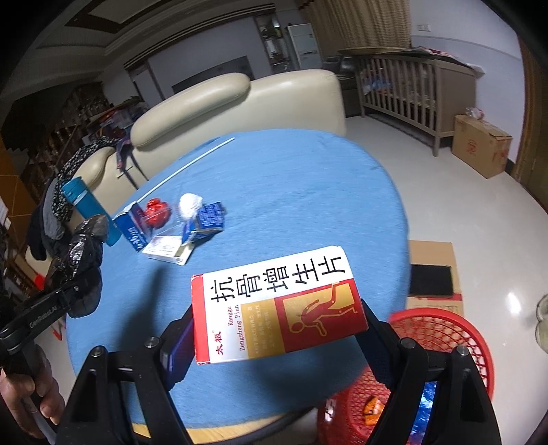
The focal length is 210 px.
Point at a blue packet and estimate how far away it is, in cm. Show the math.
Pixel: (209, 219)
Edge pixels: (182, 230), (224, 213)
Span in pixels = √((224 − 182)² + (230 − 213)²) = 45 px
Real span ≈ 7.9 cm
Depth = focal length × real span / span in pixels = 210 × 7.9 / 45 = 36.9 cm
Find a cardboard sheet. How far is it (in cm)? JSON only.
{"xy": [434, 252], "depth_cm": 38.2}
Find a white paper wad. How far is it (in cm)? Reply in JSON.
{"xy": [190, 203], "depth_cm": 37.1}
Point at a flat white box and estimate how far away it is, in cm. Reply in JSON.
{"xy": [168, 249], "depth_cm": 32.5}
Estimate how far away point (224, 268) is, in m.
0.29
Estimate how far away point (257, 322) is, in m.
0.09
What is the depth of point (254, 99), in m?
0.66
